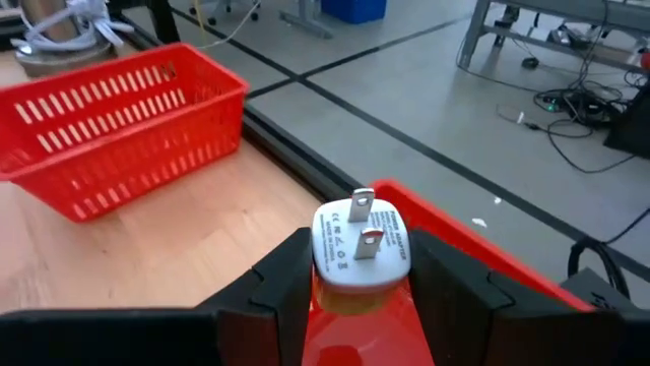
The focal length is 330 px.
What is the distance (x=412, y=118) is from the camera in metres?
1.974

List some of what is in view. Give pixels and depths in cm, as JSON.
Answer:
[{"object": "small plug adapter", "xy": [358, 244], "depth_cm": 9.3}]

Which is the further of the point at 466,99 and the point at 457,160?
the point at 466,99

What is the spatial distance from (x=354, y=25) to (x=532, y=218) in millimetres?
2364

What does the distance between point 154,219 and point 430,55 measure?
9.389ft

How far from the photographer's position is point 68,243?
0.670 ft

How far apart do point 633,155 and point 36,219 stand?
2.412 meters

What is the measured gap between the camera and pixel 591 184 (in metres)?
1.577

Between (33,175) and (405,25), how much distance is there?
11.132 feet

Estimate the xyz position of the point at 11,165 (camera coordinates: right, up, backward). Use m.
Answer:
(-0.193, 0.013, -0.200)

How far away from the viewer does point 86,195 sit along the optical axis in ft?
0.660

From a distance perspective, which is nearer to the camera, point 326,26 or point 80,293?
point 80,293

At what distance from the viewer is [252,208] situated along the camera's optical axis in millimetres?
229

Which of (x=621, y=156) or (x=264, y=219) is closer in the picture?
(x=264, y=219)

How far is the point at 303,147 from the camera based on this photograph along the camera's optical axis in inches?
9.80

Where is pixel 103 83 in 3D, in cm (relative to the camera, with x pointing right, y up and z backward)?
(-18.0, 8.2, -26.3)

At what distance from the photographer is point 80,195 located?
198 mm

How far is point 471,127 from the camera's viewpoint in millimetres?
1926
